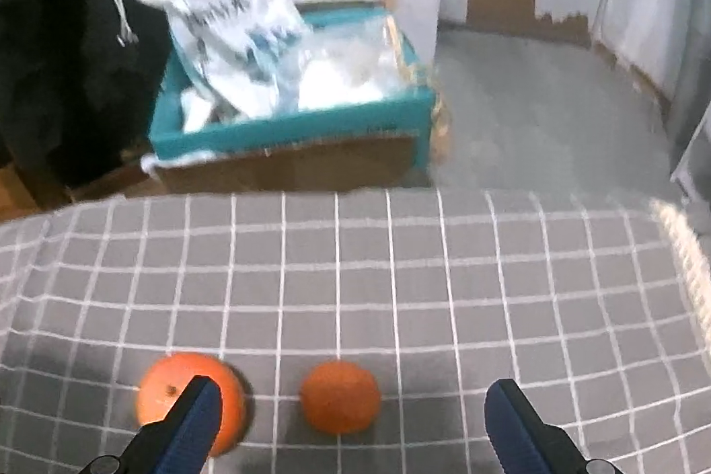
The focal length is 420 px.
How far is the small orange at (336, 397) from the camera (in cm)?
23.9
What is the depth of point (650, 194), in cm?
87.1
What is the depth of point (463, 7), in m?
1.295
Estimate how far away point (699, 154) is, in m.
0.774
